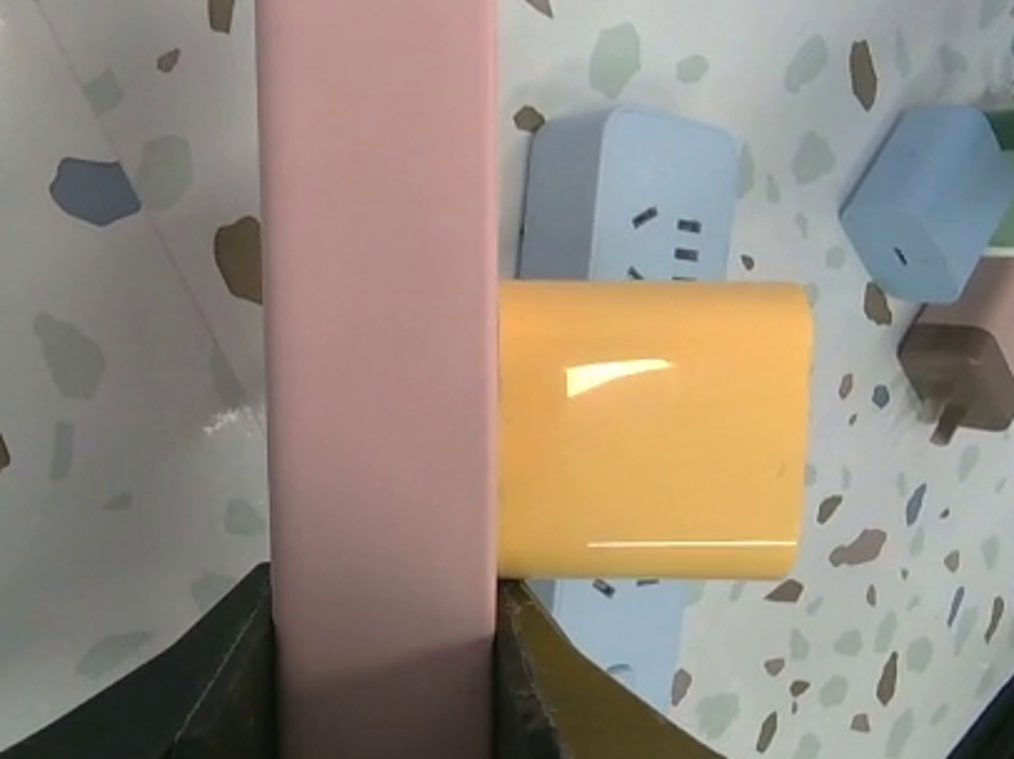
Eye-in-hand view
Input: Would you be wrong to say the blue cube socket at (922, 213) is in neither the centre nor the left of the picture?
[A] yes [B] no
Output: B
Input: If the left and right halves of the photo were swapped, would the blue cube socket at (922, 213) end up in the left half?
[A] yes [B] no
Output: A
